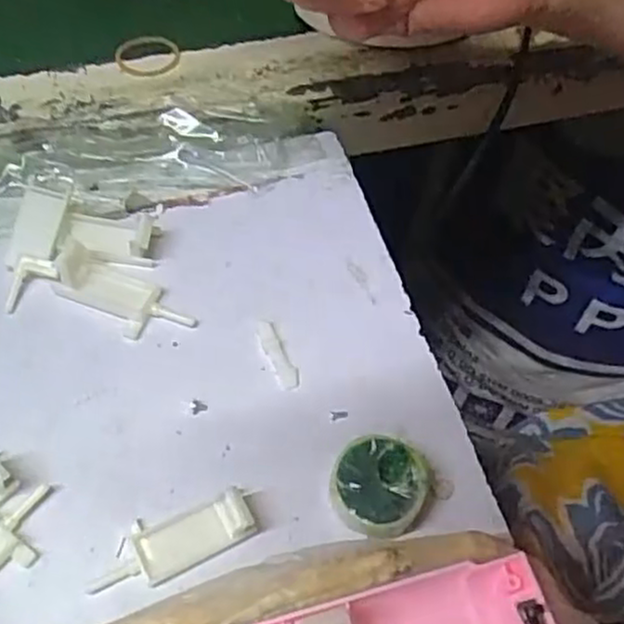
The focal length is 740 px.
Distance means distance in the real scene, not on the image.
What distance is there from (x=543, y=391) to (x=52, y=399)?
0.606m

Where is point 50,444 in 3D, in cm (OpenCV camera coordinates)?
(-9.7, 4.9, 26.7)

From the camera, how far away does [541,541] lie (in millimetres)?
315

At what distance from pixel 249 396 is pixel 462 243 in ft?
1.569

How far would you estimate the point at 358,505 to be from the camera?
9.75 inches

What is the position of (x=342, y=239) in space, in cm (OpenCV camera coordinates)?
(1.3, -3.2, 33.0)

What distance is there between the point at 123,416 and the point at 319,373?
0.078m

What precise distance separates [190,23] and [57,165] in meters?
0.135

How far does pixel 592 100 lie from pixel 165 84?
0.238 metres

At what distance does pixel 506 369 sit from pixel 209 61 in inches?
20.20

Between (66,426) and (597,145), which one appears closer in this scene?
(66,426)

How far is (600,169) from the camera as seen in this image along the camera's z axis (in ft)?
1.943

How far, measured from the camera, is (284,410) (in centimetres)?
28.3

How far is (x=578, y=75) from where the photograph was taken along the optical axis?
408 mm

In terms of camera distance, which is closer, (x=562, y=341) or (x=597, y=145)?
(x=597, y=145)

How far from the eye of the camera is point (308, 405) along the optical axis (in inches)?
11.23

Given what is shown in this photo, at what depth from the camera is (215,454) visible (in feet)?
0.887

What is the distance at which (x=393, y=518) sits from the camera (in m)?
0.247

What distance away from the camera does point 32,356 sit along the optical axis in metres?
0.286

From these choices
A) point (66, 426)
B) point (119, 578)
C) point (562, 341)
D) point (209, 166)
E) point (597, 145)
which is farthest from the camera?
point (562, 341)

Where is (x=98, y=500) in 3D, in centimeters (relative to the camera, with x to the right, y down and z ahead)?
(-7.6, 6.7, 25.7)

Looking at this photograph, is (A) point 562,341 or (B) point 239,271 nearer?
(B) point 239,271

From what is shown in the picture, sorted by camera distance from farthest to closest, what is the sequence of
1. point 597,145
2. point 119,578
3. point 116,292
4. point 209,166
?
point 597,145, point 209,166, point 116,292, point 119,578
